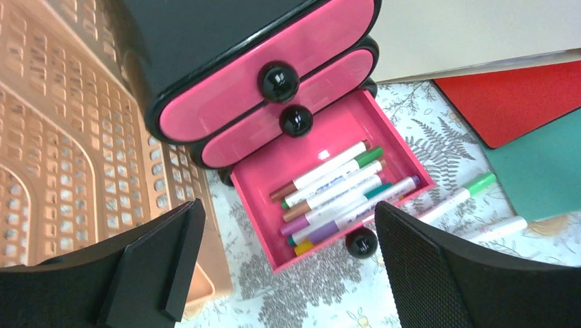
What lateral offset do the fingertips have to make up to be aligned with the open drawer near (308, 151)?
Answer:
21 mm right
How much more must the gripper move forward for its fingers to be level with the open drawer near (308, 151)?
Answer:
150 mm
